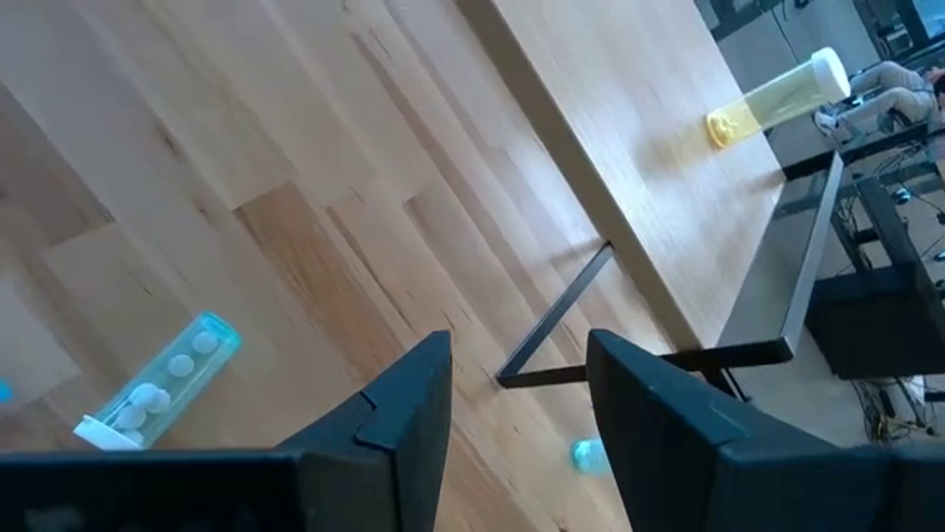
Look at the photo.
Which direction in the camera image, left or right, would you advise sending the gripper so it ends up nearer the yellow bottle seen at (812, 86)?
right

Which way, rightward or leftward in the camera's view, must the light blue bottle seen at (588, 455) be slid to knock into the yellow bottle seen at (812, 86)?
rightward

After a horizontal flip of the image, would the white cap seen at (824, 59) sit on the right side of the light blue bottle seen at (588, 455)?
no

